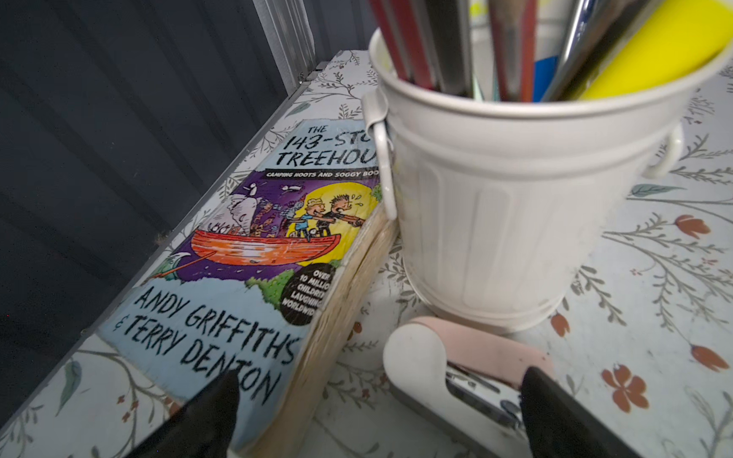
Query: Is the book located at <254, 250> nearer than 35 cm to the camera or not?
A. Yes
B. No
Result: A. Yes
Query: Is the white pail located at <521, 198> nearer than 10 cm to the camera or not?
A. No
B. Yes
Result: B. Yes
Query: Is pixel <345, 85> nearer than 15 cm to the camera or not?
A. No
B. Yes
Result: A. No
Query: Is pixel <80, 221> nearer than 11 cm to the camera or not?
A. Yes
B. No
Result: B. No
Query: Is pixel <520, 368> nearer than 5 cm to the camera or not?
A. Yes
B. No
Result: B. No
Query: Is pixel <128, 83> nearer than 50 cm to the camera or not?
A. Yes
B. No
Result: A. Yes
